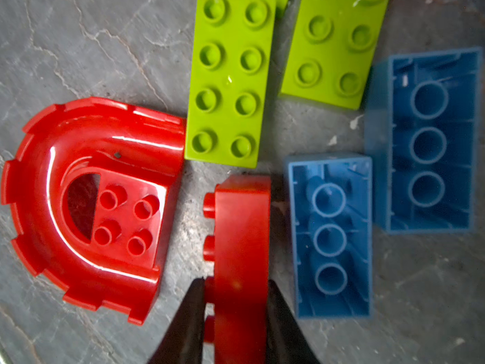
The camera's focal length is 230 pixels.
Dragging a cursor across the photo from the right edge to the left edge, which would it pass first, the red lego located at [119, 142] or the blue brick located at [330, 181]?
the blue brick
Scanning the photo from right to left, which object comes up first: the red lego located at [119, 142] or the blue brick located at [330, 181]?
the blue brick
